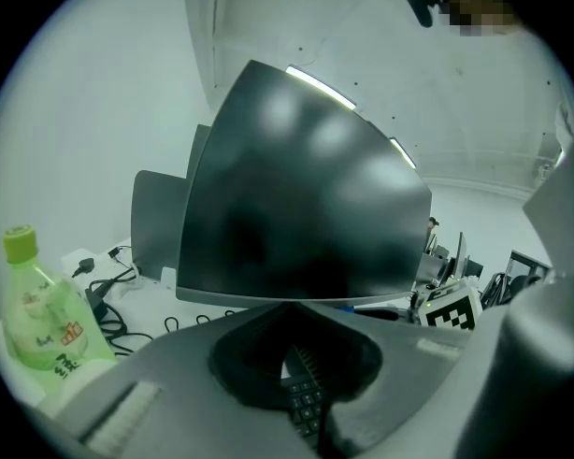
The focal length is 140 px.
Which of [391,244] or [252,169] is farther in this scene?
[391,244]

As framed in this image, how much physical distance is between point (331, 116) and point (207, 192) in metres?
0.197

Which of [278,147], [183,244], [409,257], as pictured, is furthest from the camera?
[409,257]

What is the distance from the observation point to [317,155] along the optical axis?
0.558 feet

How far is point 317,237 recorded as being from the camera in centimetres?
18.8

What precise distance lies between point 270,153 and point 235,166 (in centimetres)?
4.3

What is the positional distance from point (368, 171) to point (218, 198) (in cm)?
22.6

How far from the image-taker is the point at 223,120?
127mm

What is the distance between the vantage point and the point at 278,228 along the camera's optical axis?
167 mm

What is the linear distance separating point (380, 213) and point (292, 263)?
182 millimetres

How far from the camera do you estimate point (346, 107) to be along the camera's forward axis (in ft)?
0.572

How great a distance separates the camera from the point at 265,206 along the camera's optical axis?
6.21 inches

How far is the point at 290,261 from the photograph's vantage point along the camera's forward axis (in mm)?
178

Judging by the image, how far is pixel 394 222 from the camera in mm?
246

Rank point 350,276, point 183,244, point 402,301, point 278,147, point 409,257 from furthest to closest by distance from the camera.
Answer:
point 402,301, point 409,257, point 350,276, point 278,147, point 183,244

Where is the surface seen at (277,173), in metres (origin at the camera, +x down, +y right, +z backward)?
(-0.065, -0.011, -0.157)

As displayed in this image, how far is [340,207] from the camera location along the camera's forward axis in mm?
194

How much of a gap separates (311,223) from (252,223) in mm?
75

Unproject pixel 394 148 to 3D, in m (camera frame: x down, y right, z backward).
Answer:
(-0.168, 0.221, -0.223)

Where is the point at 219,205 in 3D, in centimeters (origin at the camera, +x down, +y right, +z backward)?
(-2.6, -7.2, -14.0)

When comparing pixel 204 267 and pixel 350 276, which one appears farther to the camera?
pixel 350 276

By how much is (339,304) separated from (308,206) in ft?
0.600

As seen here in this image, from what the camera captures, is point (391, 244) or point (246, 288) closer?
point (246, 288)
